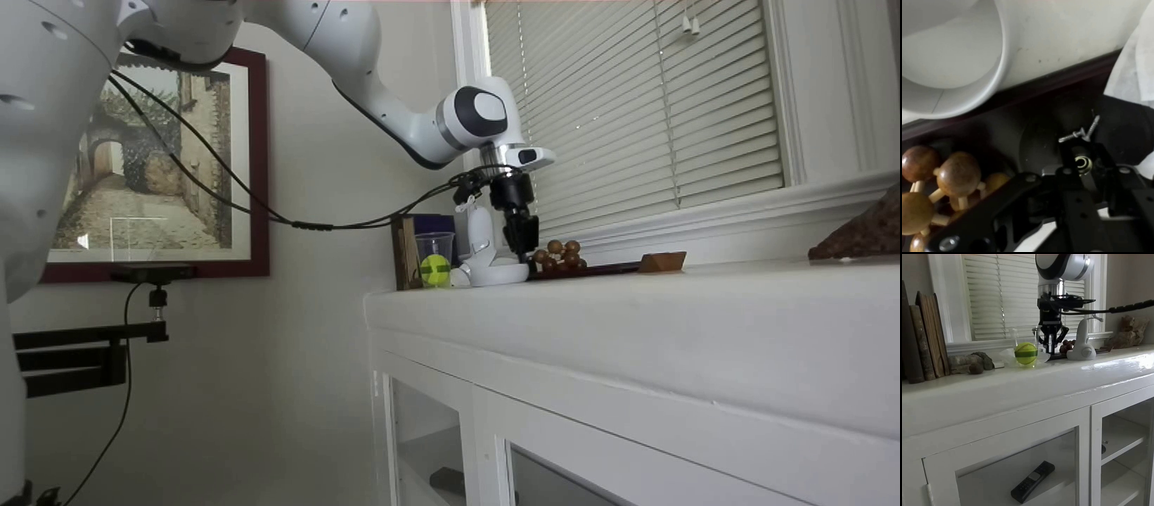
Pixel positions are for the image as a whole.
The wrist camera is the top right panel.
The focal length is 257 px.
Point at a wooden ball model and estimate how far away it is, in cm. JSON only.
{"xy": [959, 174], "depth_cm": 13.9}
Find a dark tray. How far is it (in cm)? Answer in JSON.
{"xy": [1001, 136], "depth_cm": 16.9}
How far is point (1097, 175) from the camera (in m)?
0.148
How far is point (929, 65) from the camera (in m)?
0.155
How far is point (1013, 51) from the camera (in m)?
0.151
